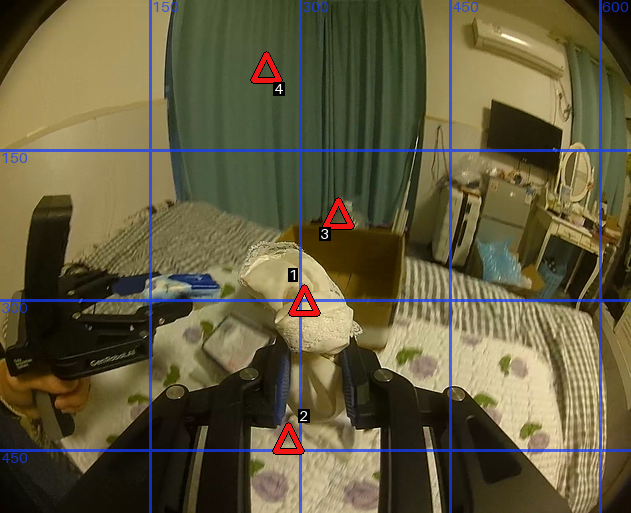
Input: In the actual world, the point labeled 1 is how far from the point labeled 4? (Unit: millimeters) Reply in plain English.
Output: That's roughly 1701 millimeters.
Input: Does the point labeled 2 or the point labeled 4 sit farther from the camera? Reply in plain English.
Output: the point labeled 4
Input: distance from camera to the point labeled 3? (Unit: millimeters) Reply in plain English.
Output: The depth is 1692 millimeters.
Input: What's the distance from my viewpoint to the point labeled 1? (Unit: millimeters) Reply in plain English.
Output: About 104 millimeters.
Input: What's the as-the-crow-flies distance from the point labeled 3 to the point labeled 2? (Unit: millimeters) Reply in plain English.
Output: Roughly 1568 millimeters.
